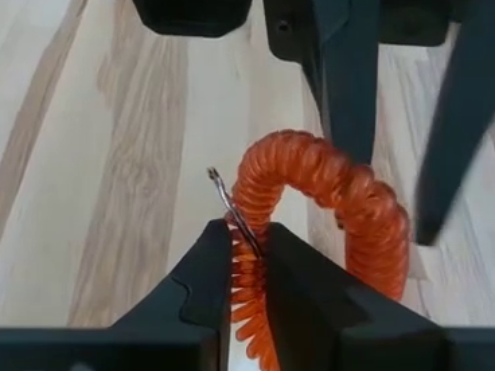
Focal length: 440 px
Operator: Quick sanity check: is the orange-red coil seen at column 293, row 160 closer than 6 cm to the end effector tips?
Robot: yes
